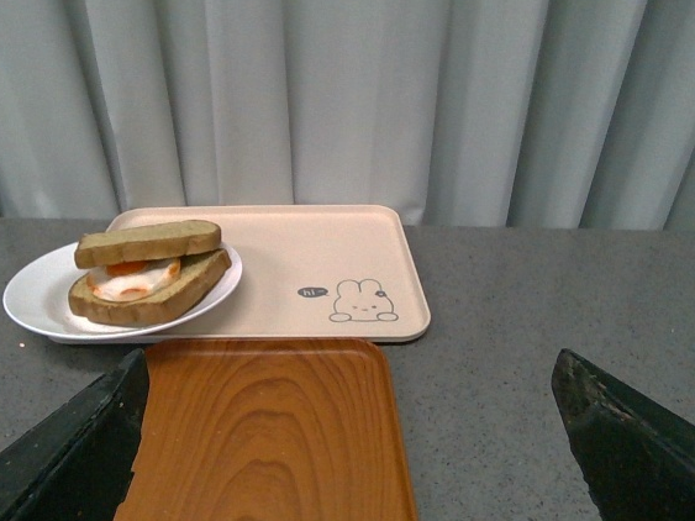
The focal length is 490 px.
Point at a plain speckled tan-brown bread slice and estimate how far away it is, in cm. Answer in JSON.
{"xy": [180, 238], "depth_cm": 46.6}
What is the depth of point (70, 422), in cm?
7.6
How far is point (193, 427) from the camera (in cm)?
37.8
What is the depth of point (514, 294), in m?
0.523
